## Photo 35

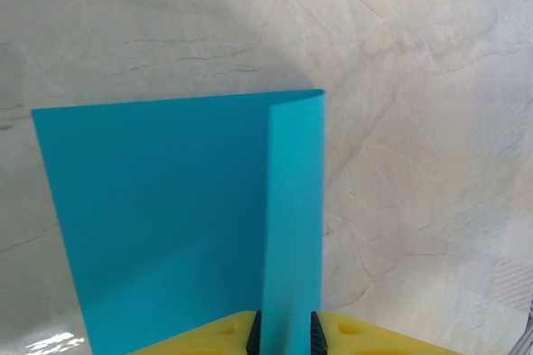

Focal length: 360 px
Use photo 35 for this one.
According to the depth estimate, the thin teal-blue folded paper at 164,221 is 10.7 centimeters from the camera.
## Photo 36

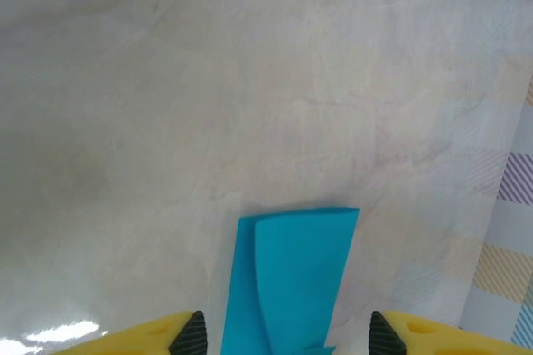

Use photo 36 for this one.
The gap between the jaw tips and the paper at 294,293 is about 11.2 centimeters.
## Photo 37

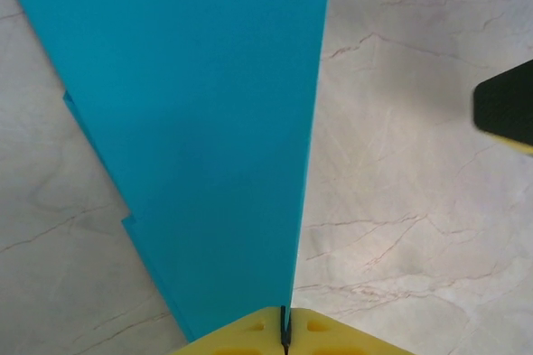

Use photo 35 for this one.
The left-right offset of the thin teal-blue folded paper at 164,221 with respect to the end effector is 3.7 centimeters to the left.
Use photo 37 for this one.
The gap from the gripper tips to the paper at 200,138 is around 6.2 centimeters.
